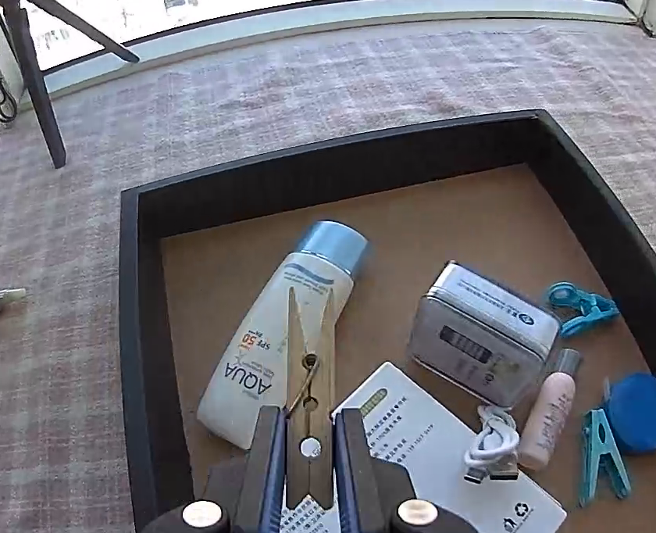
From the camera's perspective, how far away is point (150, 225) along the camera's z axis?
0.310 metres

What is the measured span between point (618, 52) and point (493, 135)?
347 millimetres

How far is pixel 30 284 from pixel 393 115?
1.085ft

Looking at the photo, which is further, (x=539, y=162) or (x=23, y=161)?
(x=23, y=161)

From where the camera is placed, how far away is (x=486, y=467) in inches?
6.90

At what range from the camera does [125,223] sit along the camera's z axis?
0.929ft

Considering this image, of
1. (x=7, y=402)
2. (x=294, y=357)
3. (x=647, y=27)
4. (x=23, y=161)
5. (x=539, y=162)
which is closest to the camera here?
(x=294, y=357)

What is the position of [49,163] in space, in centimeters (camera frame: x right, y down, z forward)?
(-26.7, -10.3, 40.3)

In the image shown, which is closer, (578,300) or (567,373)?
(567,373)

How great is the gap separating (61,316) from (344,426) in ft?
0.888

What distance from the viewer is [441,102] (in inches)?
16.25

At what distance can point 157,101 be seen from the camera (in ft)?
1.456

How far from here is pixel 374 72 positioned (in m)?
0.449

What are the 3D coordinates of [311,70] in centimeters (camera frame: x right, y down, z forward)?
(-1.5, -19.7, 45.6)

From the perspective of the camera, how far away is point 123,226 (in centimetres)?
28.1

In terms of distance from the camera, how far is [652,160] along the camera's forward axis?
0.370 m

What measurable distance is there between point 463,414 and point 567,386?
61 millimetres

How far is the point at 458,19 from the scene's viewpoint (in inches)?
20.55

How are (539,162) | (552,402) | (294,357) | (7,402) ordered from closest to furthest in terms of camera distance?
1. (294,357)
2. (552,402)
3. (7,402)
4. (539,162)

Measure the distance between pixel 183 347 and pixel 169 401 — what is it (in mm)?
44

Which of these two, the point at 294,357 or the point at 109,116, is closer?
the point at 294,357

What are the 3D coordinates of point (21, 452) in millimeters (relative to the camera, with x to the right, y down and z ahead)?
(-193, 115, 242)

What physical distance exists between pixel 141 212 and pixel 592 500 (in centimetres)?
32.3
